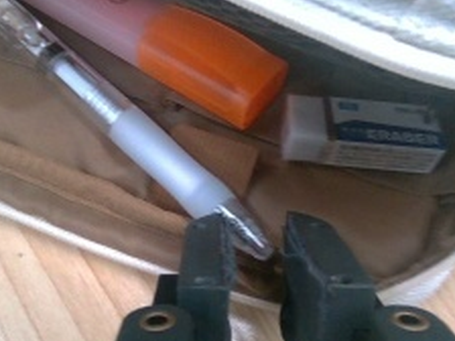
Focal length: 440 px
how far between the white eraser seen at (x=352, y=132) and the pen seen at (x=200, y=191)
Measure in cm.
roughly 5.0 cm

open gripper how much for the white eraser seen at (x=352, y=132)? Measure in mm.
roughly 19 mm

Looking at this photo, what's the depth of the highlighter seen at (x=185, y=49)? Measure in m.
roughly 0.130 m

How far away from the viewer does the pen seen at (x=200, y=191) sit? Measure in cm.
roughly 10.3 cm

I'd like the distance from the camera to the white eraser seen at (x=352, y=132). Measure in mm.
roughly 124 mm

